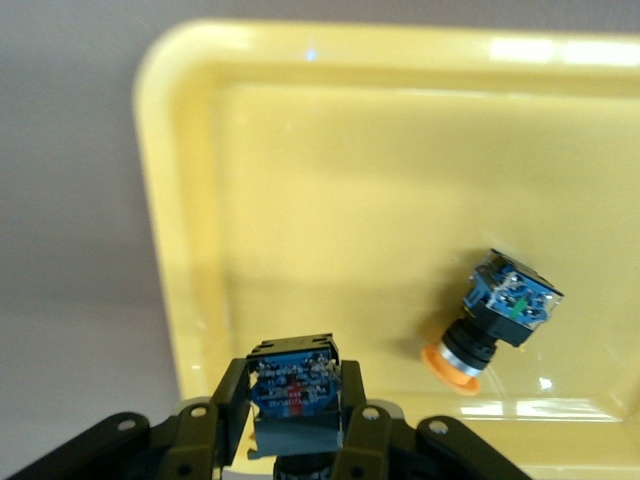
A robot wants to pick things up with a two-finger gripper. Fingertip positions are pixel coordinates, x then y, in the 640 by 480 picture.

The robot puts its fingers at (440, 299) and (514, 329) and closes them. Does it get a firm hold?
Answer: Yes

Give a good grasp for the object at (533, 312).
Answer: [[410, 320], [500, 360]]

